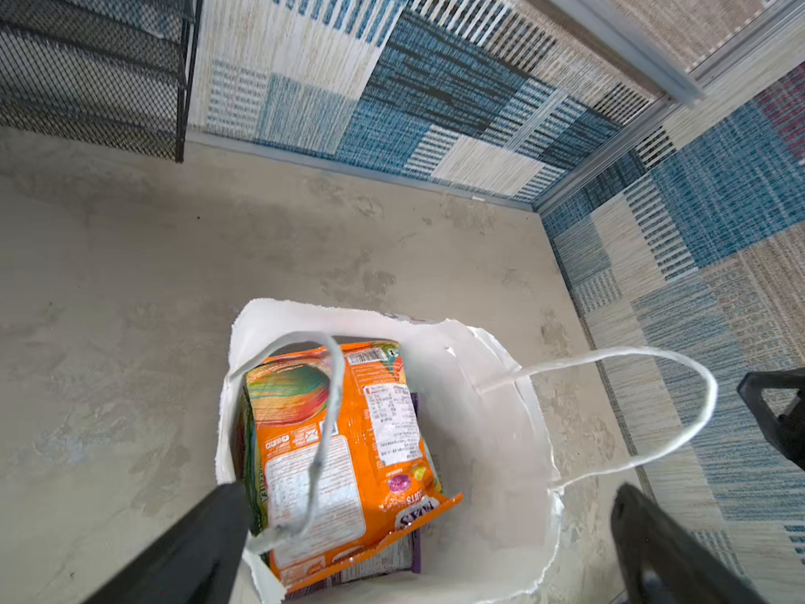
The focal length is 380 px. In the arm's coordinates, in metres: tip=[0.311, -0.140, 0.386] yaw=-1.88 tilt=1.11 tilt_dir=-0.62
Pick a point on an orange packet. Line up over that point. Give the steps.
Orange packet: at (340, 459)
Where the gripper would land: (214, 532)
Gap right in the image ≈ 0.045 m
Gap up in the image ≈ 0.039 m
Image right, in the arm's axes = (cos(yaw), sin(yaw)) = (cos(-1.88), sin(-1.88)) = (-0.304, -0.953)
Image up, in the arm's axes = (-sin(yaw), cos(yaw)) = (0.953, -0.304)
Move = gap right × image right + gap up × image up = 0.045 × (-0.304, -0.953) + 0.039 × (0.953, -0.304) = (0.023, -0.055) m
Target = tip + move = (0.311, -0.140) + (0.023, -0.055) = (0.334, -0.195) m
Length of the move = √(0.023² + (-0.055)²) = 0.060 m
Lined up before moving (within 0.02 m)? 0.060 ≥ 0.02, so no
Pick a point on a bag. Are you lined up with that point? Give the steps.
Bag: at (429, 492)
Where the gripper would land: (214, 532)
Gap right in the image ≈ 0.116 m
Gap up in the image ≈ 0.021 m
Image right, in the arm's axes = (cos(yaw), sin(yaw)) = (cos(-1.88), sin(-1.88)) = (-0.304, -0.953)
Image up, in the arm's axes = (-sin(yaw), cos(yaw)) = (0.953, -0.304)
Move = gap right × image right + gap up × image up = 0.116 × (-0.304, -0.953) + 0.021 × (0.953, -0.304) = (-0.015, -0.117) m
Target = tip + move = (0.311, -0.140) + (-0.015, -0.117) = (0.296, -0.257) m
Length of the move = √((-0.015)² + (-0.117)²) = 0.118 m
Lined up (within 0.02 m)? 0.118 ≥ 0.02, so no
